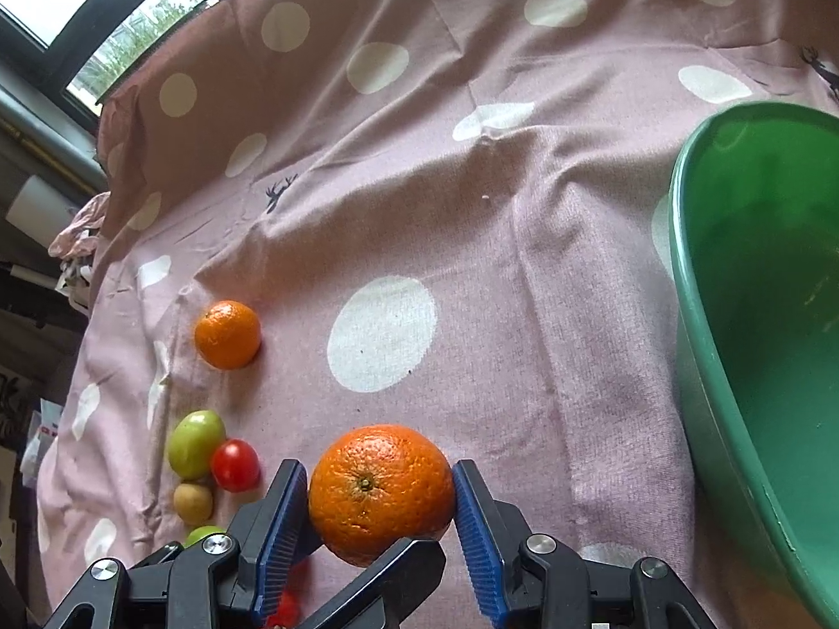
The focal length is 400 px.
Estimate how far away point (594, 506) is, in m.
0.116
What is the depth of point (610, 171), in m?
0.155
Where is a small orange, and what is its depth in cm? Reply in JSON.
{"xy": [228, 335], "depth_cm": 24.1}
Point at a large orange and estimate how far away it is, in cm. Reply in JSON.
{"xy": [381, 485], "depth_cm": 10.2}
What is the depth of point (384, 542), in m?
0.100
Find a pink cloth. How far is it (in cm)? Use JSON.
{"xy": [481, 106], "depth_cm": 25.9}
